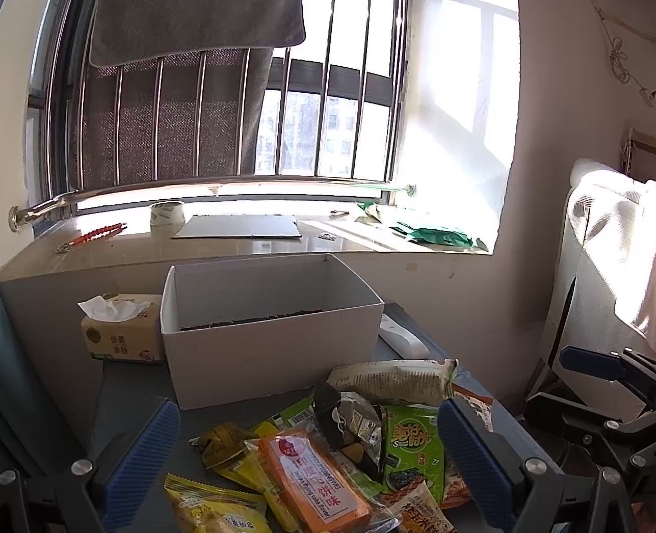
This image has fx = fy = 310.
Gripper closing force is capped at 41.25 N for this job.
### Camera distance of the tissue pack at x=122, y=332, in inches?
14.9

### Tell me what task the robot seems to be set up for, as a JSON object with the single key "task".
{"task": "packing snack packets into an open box"}

### what is distance of the open white box at x=266, y=332 to the camera
Use inches.
13.7

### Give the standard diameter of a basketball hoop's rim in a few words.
18 inches (about 46 cm)

### What distance is the surface at x=503, y=429 from the camera at, in inches?
13.9

### If you measured from the camera, would the grey table at x=132, y=393 or the windowsill at x=235, y=245 be closer?
grey table

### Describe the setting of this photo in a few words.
Indoors, beside a barred window

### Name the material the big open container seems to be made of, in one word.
Cardboard

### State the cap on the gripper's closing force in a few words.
41.25 N

